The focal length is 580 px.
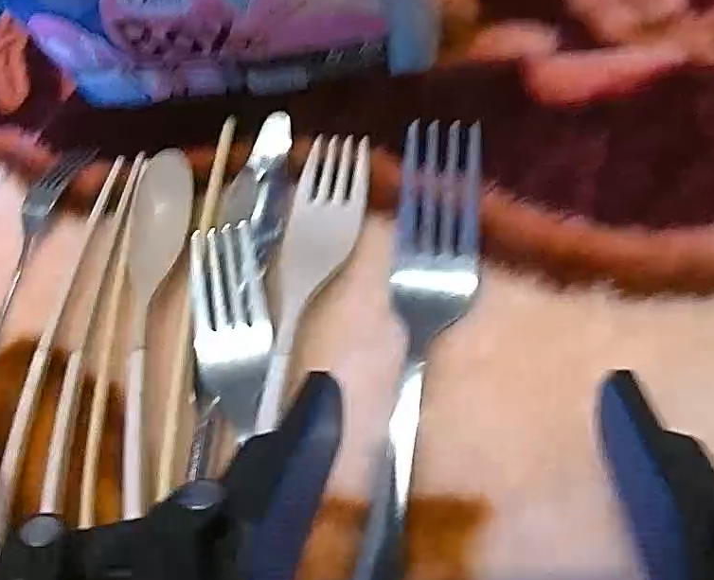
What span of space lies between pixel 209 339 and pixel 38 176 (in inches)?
6.18

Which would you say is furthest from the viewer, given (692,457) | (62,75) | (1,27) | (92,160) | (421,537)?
(1,27)

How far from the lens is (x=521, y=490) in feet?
0.462

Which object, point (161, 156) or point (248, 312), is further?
point (161, 156)

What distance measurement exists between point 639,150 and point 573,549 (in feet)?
0.422

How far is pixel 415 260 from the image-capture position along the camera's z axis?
0.179 metres

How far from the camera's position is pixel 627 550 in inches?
4.91

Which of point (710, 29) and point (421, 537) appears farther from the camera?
point (710, 29)

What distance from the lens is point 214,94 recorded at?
24.6 centimetres

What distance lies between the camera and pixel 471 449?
0.150 m

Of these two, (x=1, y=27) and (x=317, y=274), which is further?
(x=1, y=27)

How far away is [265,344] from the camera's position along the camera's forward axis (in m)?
0.176

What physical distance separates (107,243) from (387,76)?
5.25 inches

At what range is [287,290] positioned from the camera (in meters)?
0.185

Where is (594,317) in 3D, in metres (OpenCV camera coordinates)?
(0.067, 0.009, 0.155)

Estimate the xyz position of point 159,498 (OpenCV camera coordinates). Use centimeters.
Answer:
(-6.3, 6.4, 16.6)

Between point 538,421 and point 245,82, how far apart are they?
0.593 feet

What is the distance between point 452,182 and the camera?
0.187 m

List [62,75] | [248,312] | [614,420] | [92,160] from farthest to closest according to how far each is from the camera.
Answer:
[62,75] > [92,160] > [248,312] > [614,420]

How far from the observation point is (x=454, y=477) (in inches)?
5.83

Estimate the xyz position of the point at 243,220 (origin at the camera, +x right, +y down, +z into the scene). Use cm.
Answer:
(-4.0, -2.4, 20.2)

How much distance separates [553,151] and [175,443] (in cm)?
15.6

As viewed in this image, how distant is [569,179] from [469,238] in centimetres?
3.9
